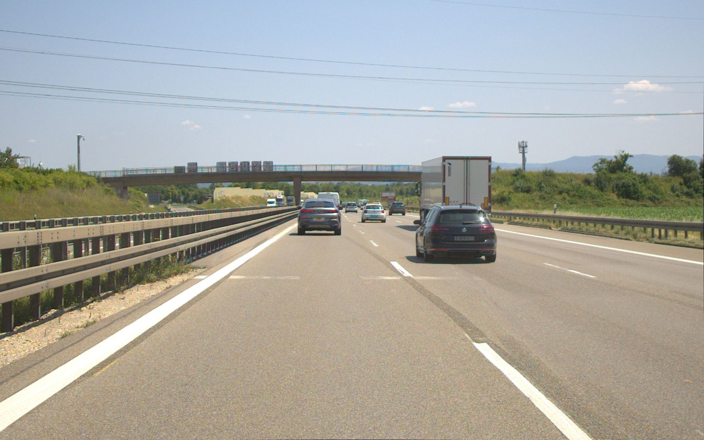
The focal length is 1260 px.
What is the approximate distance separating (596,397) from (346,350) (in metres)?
3.52

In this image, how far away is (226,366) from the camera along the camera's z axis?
37.4 feet

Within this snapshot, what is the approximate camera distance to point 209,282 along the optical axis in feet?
74.6

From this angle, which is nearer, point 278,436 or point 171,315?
point 278,436

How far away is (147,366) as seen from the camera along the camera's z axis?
37.5ft

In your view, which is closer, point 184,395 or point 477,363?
point 184,395

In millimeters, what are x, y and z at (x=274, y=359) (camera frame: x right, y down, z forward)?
(-709, 1351, 11873)

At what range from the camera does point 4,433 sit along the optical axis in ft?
26.5

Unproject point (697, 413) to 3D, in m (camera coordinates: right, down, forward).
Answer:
(2.50, 1.41, 9.03)

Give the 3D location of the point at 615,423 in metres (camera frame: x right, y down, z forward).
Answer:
(1.82, 1.41, 8.60)

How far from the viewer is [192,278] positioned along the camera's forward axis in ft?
78.9

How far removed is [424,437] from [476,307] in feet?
31.7

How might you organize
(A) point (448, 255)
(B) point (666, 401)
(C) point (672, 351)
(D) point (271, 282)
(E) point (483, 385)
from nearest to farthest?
(B) point (666, 401) < (E) point (483, 385) < (C) point (672, 351) < (D) point (271, 282) < (A) point (448, 255)

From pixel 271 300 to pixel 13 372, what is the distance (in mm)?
7922

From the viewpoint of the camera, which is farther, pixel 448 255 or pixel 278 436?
pixel 448 255

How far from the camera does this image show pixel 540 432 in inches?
327

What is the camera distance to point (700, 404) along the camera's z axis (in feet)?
30.9

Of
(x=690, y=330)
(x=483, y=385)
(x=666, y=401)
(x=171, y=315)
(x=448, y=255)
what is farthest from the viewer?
(x=448, y=255)

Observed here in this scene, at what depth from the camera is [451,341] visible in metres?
13.5

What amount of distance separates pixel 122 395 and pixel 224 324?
5.35 meters

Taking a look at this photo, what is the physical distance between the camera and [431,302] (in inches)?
726

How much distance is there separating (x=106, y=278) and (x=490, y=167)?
1845 inches

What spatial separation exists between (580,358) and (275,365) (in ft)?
9.73
